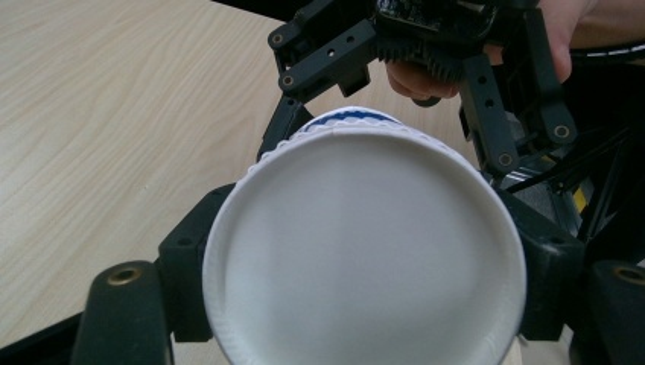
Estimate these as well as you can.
estimated depth of the spot at pixel 19,244: 7.9 inches
foreground pick, the spot at pixel 265,148 vs the spot at pixel 388,139: the spot at pixel 388,139
the spot at pixel 545,67 range from camera: 5.0 inches
more remote of the spot at pixel 409,344 and the spot at pixel 201,183: the spot at pixel 201,183
distance camera to the spot at pixel 479,259: 2.8 inches
straight-line distance the spot at pixel 388,139 to the spot at pixel 545,67: 4.0 inches
